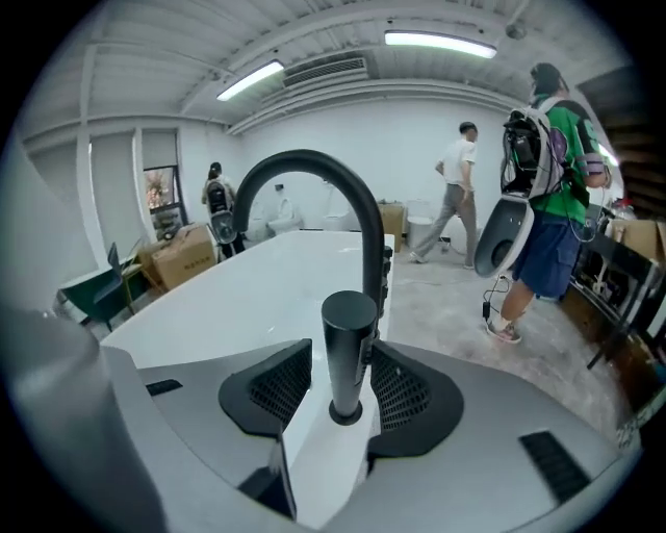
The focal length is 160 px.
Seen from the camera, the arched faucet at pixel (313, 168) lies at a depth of 14 centimetres.
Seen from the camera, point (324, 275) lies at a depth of 102 centimetres.
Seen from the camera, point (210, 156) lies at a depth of 233 centimetres.
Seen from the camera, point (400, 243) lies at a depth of 212 centimetres.
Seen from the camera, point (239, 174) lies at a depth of 307 centimetres.
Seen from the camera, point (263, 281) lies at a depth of 85 centimetres.
